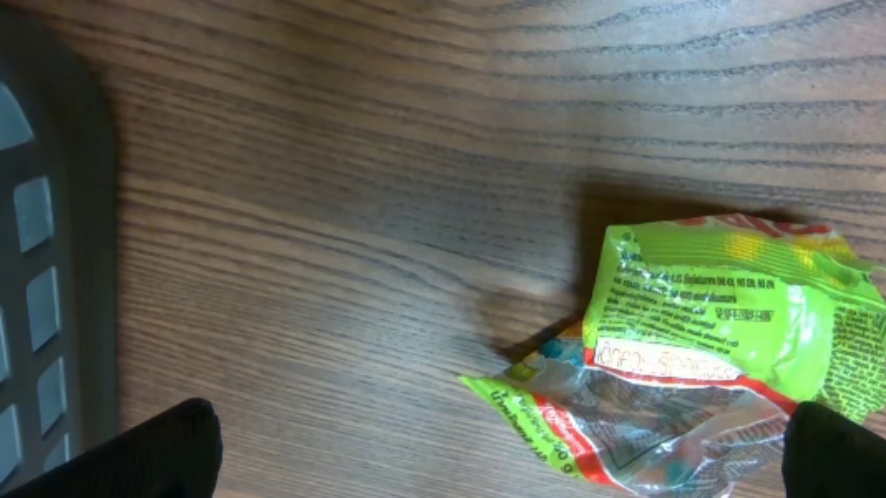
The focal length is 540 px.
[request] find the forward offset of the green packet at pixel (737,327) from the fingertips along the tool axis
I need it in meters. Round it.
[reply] 0.06 meters or so.
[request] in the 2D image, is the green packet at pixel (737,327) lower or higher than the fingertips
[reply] In the 2D image, the green packet at pixel (737,327) appears higher than the fingertips.
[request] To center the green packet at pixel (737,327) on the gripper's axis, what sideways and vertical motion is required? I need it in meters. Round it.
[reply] The gripper should go 0.07 meters to the right and 0.02 meters down.
